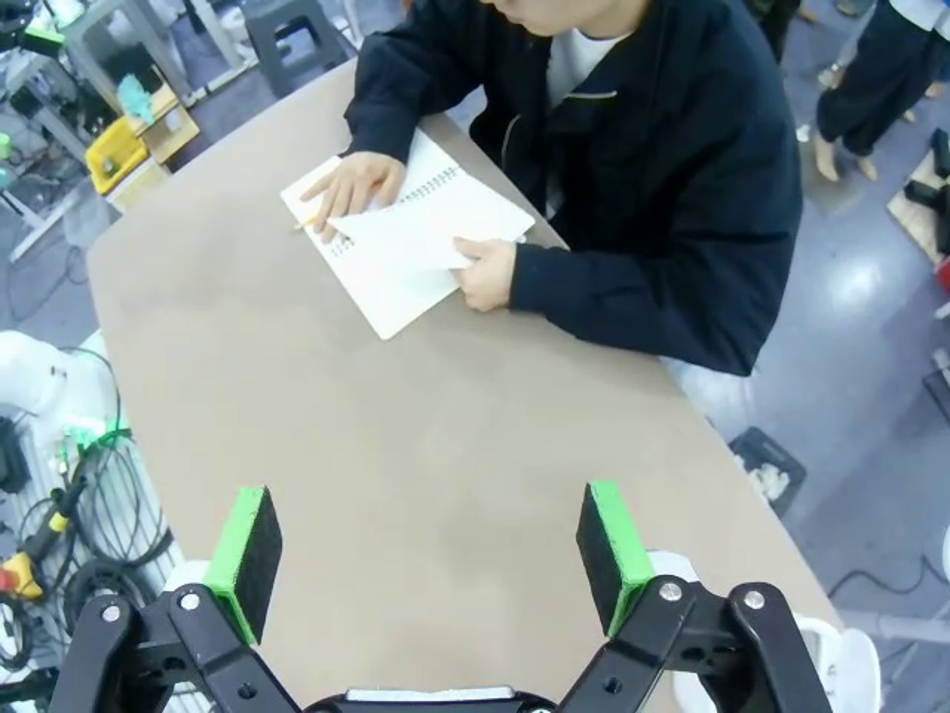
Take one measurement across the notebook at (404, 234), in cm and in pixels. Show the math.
True span: about 21.6 cm
Edge pixels: (341, 282), (477, 180)
Span in pixels = sqrt((477 - 341)^2 + (282 - 180)^2) = 170 px
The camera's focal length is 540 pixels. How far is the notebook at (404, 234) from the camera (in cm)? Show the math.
Distance = focal length * true span / span in pixels = 540 * 21.6 / 170 = 68.6 cm
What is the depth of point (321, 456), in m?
0.583
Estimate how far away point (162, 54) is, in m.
1.649
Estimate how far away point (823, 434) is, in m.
1.362
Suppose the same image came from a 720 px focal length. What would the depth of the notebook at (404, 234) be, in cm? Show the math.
Distance = focal length * true span / span in pixels = 720 * 21.6 / 170 = 91.5 cm
